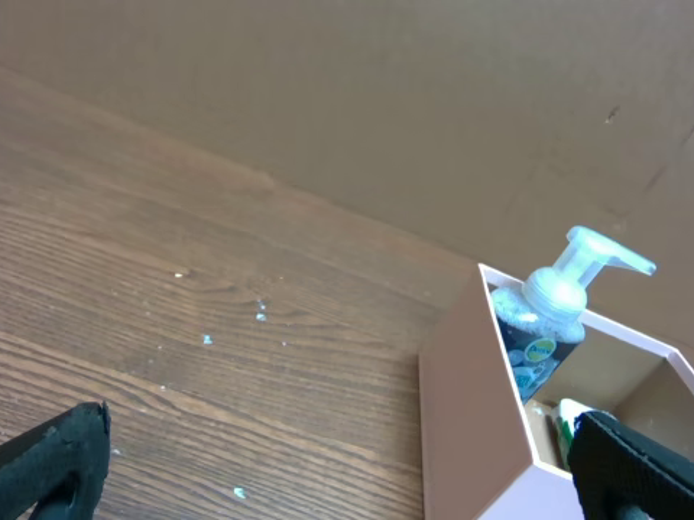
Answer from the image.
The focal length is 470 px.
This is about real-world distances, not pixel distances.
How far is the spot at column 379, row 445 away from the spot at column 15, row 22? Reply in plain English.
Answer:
In the real scene, the spot at column 379, row 445 and the spot at column 15, row 22 are separated by 60.4 cm, point to point.
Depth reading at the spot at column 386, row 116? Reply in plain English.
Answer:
The camera is separated from the spot at column 386, row 116 by 55.8 cm.
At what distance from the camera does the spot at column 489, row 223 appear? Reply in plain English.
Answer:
The distance from the camera to the spot at column 489, row 223 comes out to 62.2 cm.
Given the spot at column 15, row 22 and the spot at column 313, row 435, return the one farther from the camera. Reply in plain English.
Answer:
Comparing how far the spot at column 15, row 22 and the spot at column 313, row 435 are from the camera, the farther is the spot at column 15, row 22.
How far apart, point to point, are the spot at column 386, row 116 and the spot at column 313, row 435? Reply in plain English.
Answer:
The straight-line distance between the spot at column 386, row 116 and the spot at column 313, row 435 is 39.1 cm.
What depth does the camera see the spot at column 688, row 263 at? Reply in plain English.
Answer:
In this image, the depth of the spot at column 688, row 263 is roughly 63.7 cm.
